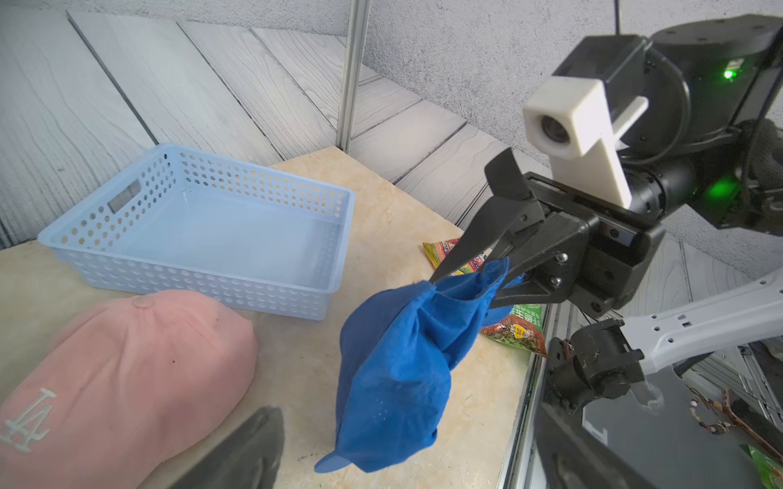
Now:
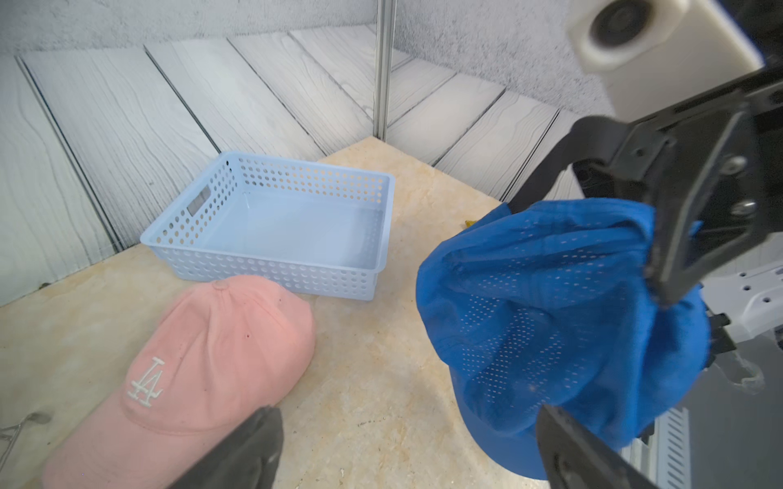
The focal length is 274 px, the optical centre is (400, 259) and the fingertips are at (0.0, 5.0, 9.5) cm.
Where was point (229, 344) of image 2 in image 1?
[148, 371]
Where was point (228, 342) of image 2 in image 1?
[147, 368]
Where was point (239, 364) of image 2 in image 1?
[160, 395]
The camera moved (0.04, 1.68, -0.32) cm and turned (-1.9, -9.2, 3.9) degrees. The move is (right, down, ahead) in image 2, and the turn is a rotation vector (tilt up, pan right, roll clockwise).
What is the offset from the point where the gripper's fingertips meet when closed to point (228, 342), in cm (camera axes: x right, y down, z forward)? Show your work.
Same point in image 1: (147, 368)
Lens distortion: small
Without the rotation = (147, 368) rotated by (1.9, 9.2, -3.9) degrees = (227, 359)
Shift in y = 359 - 342 = 17 px
Pixels from centre = 359 - 259 = 100 px
Depth = (focal length * move down - pixels from centre * move ahead) / shift = (274 * 1.68 - 100 * (-0.32)) / 17 = (460.32 - (-32)) / 17 = 492.32 / 17 = 29.0 cm
Right of the camera: about -18.3 cm
Down from the camera: about 8.2 cm
From the fingertips = (right, down, depth) - fingertips = (-18.3, 8.2, 29.0) - (0.0, 5.0, 9.5) = (-18.3, 3.2, 19.5) cm
Would closing now pinch that exact spot? no
